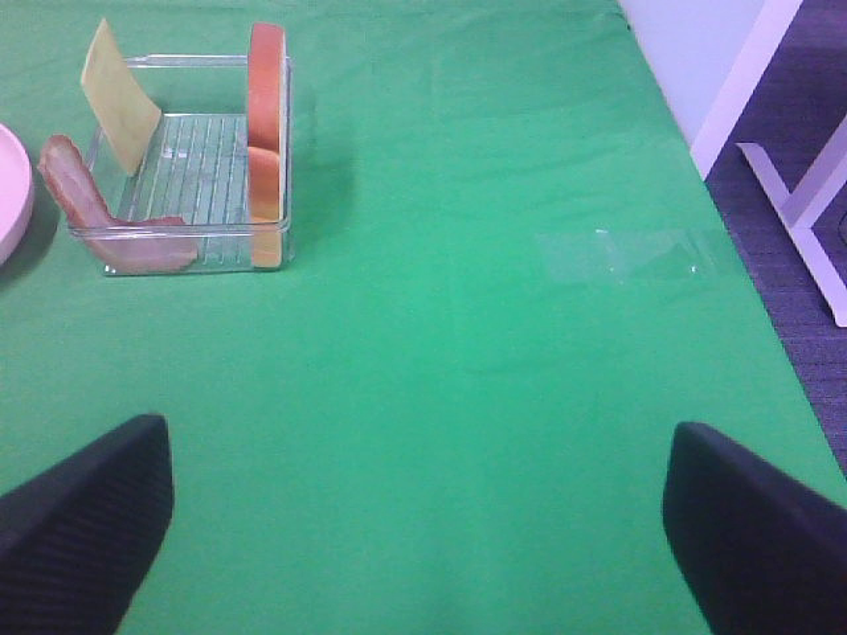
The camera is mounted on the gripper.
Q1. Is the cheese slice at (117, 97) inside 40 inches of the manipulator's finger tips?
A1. Yes.

